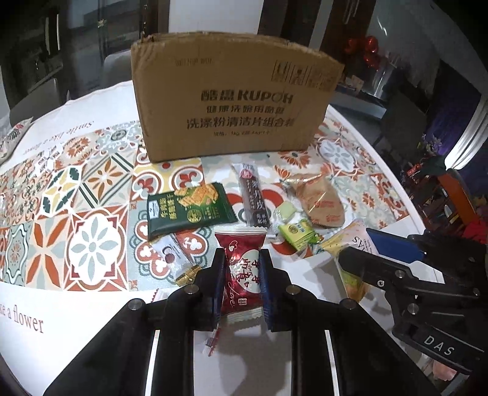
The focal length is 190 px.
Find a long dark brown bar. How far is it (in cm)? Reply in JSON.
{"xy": [255, 198], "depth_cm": 18.9}
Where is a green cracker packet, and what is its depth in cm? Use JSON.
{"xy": [191, 210], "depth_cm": 17.7}
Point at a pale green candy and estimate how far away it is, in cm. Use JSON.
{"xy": [285, 212], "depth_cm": 19.3}
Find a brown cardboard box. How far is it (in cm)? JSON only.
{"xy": [232, 100], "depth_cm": 17.3}
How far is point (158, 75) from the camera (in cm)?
12.6
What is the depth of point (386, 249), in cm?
11.1
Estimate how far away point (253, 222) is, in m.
0.17
